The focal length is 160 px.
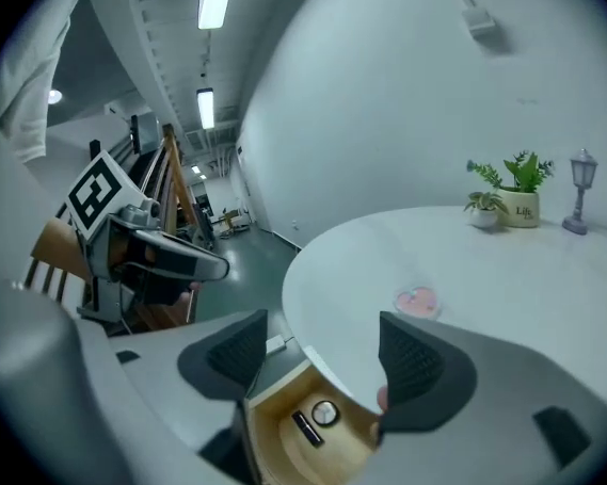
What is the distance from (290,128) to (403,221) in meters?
1.28

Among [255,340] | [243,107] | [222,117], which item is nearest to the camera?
[255,340]

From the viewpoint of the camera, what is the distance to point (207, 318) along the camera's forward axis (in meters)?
1.32

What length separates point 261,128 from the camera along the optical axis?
5.782 ft

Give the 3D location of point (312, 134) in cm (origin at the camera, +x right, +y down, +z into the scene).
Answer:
(4.5, -74.2, 98.1)

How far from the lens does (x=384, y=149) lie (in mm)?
581

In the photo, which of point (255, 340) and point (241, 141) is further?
point (241, 141)

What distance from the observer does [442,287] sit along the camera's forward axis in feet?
0.51

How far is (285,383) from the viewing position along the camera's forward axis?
22.3 centimetres

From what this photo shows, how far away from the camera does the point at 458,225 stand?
0.896 feet

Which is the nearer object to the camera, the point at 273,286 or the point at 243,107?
the point at 273,286

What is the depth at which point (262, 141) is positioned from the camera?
1.86 metres

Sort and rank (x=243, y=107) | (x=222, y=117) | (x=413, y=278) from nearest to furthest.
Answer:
(x=413, y=278) → (x=243, y=107) → (x=222, y=117)

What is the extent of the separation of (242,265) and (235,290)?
0.55 m

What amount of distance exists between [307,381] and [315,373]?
0.02 meters

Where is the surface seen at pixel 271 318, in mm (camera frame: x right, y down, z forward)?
(-257, 592, 1208)

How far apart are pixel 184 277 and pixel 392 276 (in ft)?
0.82

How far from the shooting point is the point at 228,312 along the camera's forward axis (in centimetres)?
135.0

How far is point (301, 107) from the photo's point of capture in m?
0.96

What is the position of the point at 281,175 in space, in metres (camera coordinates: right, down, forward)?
(-0.260, -0.744, 1.714)

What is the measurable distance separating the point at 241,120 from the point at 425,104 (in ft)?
10.56

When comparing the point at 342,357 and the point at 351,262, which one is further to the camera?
the point at 351,262

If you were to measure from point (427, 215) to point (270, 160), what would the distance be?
1894mm
